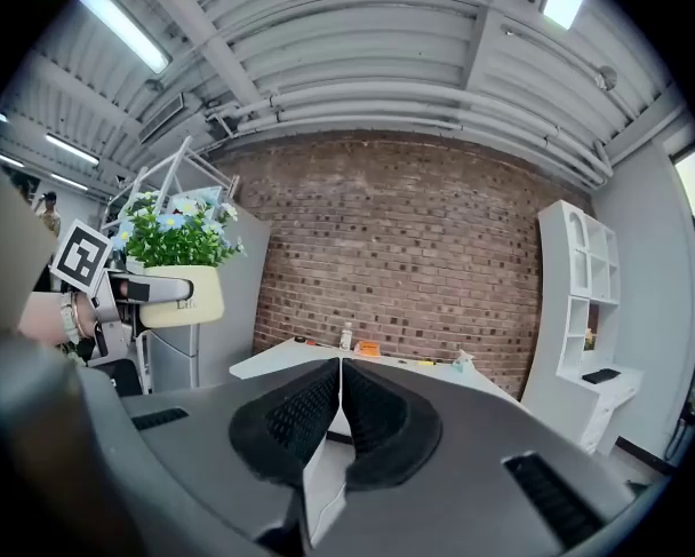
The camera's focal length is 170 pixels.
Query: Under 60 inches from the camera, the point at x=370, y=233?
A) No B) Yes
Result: B
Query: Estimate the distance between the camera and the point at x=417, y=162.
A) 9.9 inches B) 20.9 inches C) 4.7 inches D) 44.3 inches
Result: D
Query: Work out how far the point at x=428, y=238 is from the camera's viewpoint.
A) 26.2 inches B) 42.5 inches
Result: B
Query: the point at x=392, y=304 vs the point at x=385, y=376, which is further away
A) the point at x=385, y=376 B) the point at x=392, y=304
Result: B
